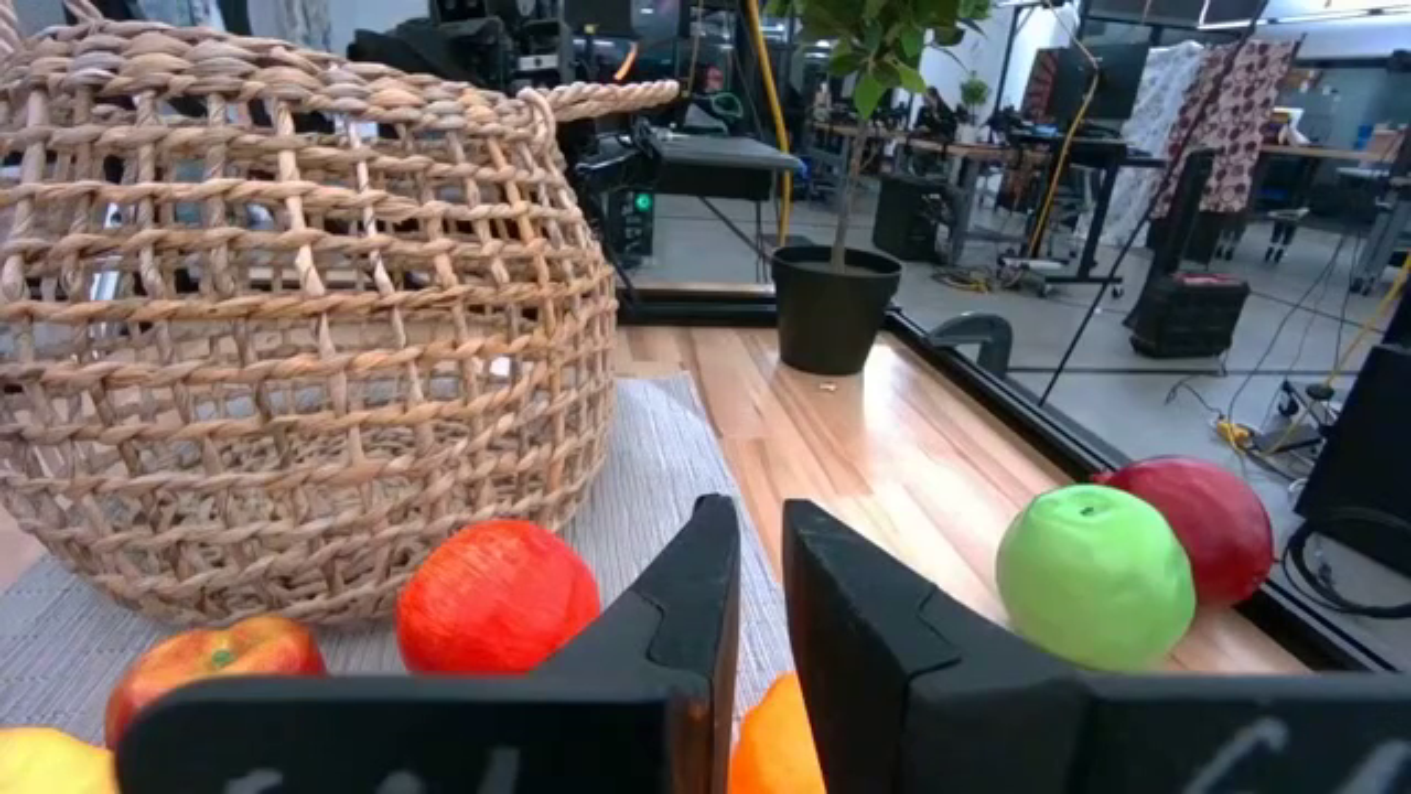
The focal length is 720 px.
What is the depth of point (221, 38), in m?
0.24
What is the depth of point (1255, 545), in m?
0.34
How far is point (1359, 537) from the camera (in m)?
2.04
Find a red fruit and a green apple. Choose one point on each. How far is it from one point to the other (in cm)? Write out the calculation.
Red fruit: at (497, 603), depth ≈ 24.0 cm
Green apple: at (1090, 565), depth ≈ 30.3 cm
Offset in the image plane ≈ 23.5 cm
Depth offset = 30.3 - 24.0 = 6.3 cm
Total distance = sqrt(offset in the image plane^2 + depth offset^2) = sqrt(23.5^2 + 6.3^2) = 24.3 cm
